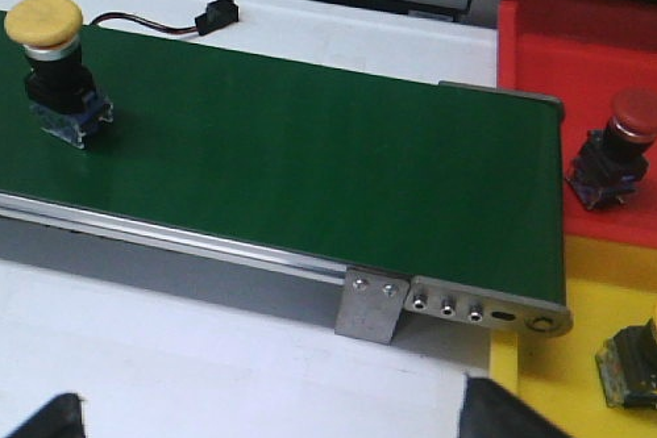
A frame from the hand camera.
[request] Which of the green conveyor or the yellow button near (x=44, y=20) leaves more empty space between itself and the top of the image?
[reply] The green conveyor.
[request] Reading the photo as a north-up map, which of the green conveyor or the yellow button near (x=44, y=20) would you reach first when walking in from its southern edge?
[reply] The green conveyor.
[request] If I put my fingers on the left side of the green conveyor, from the camera's view, are they between the green conveyor and the red button near (x=644, y=112)?
[reply] No.
